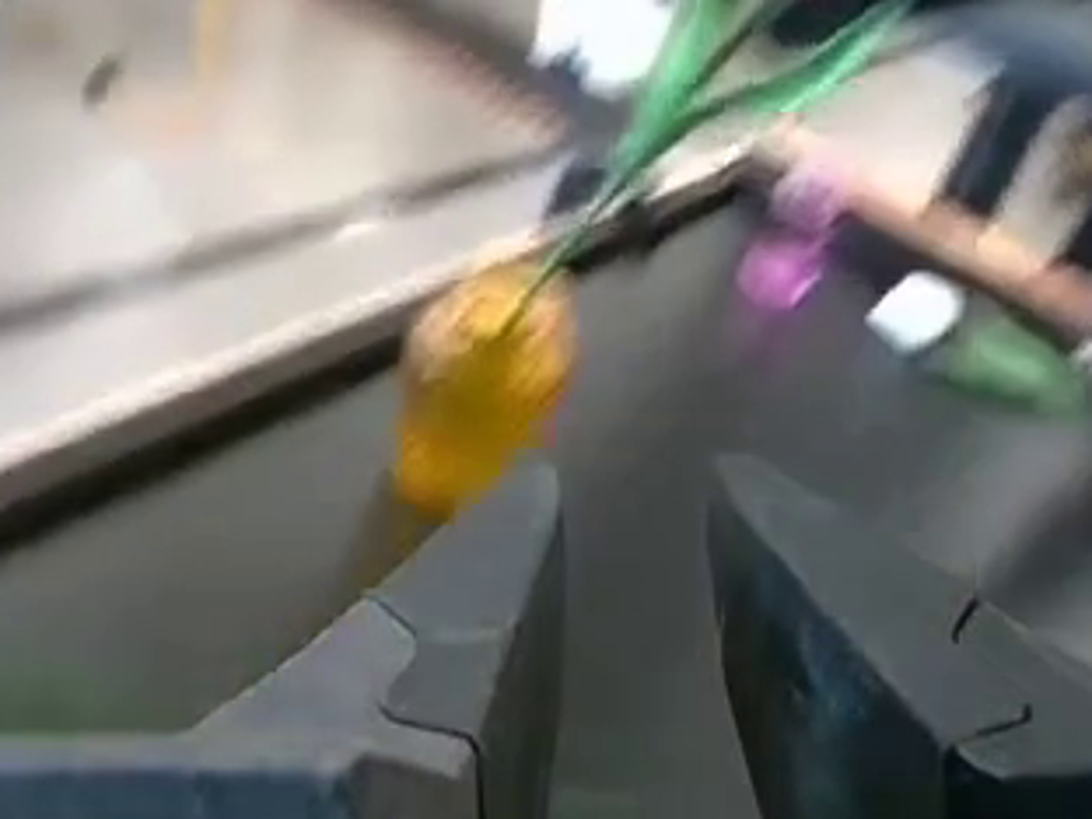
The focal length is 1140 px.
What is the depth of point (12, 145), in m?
2.319
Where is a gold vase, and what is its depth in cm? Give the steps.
Pixel: (484, 358)
Edge pixels: (405, 383), (558, 399)
Span in pixels = sqrt((558 - 405)**2 + (399 - 383)**2) = 154 px
Physical span ~ 6.6 cm
Distance from the camera = focal length * physical span / span in pixels = 1140 * 6.6 / 154 = 48.9 cm
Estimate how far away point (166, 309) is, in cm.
199.1
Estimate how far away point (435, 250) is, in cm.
243.8
